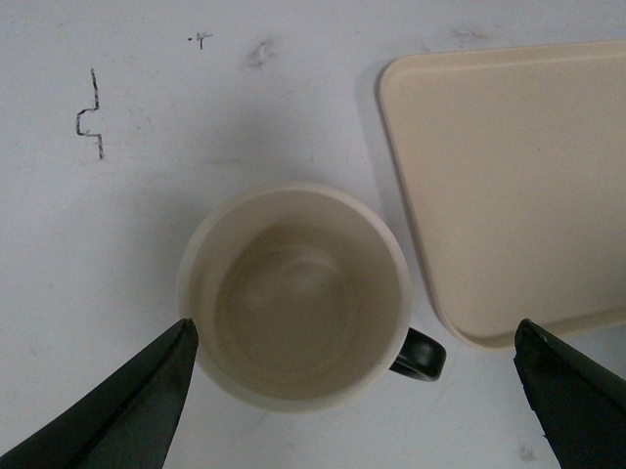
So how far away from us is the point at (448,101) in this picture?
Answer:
About 29.4 cm from the camera.
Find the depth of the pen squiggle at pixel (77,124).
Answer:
About 25.6 cm from the camera.
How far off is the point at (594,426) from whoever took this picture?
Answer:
7.6 cm.
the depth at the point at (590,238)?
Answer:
Depth: 27.7 cm.
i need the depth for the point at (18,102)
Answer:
Maybe 25.6 cm.
